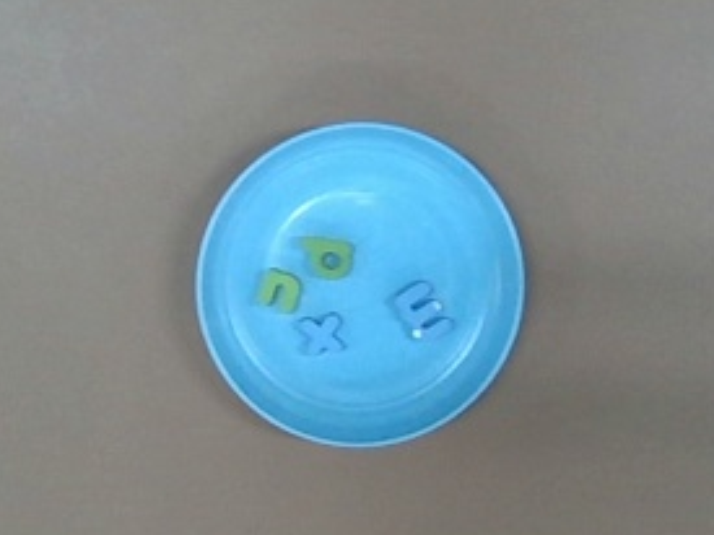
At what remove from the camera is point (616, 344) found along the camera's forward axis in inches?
25.81

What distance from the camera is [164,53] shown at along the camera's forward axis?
611 millimetres

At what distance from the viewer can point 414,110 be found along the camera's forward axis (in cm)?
62.7

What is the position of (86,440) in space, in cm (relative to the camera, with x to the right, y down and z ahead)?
(-17.2, 11.0, 63.9)

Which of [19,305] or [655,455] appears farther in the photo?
[655,455]

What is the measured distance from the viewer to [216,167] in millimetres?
622

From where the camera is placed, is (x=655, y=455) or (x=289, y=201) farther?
(x=655, y=455)

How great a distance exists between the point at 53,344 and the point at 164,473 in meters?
0.109

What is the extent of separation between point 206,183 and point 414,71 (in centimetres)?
14.6

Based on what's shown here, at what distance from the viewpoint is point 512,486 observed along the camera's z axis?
26.12 inches

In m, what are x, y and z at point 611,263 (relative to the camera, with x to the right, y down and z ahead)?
(0.164, -0.002, 0.648)

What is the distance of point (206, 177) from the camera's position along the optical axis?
2.043 feet

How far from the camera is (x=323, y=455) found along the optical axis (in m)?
0.651

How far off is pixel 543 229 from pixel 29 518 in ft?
1.238

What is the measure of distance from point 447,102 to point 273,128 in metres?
0.109

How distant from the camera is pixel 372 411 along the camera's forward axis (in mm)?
636

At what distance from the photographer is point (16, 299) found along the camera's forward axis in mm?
624

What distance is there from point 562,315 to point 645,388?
0.076m

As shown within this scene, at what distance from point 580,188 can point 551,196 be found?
0.063ft

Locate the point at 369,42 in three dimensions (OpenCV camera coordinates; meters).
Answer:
(0.008, -0.138, 0.619)
